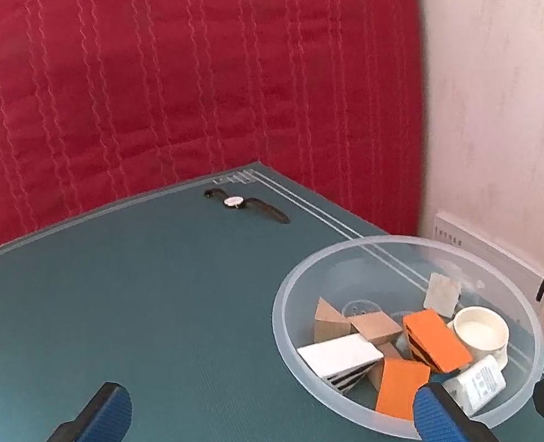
Distance of the red quilted cover located at (105, 58) from the lens? Answer in millimeters.

The depth at the red quilted cover located at (105, 58) is 528 mm.

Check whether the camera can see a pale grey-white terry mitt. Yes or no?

no

What's the depth to the wristwatch? Answer in millimeters.

As far as I can tell, the wristwatch is 517 mm from the camera.

Estimate depth: the point at (469, 29). Answer in millimeters.

The camera sees the point at (469, 29) at a depth of 671 mm.

